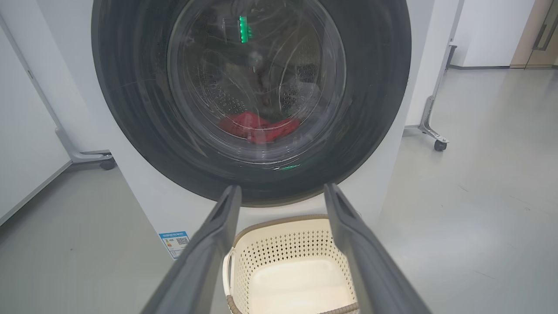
In this photo, of the basket seen at (279, 225) and the spot at (323, 136), the one closer to the camera is the spot at (323, 136).
Between the spot at (272, 232) and the spot at (356, 136), the lens is nearest to the spot at (356, 136).
From the lens, the spot at (135, 294) is about 446 millimeters away.
Comparing how far the spot at (176, 128) and the spot at (377, 195) are from the camera, the nearer is the spot at (176, 128).
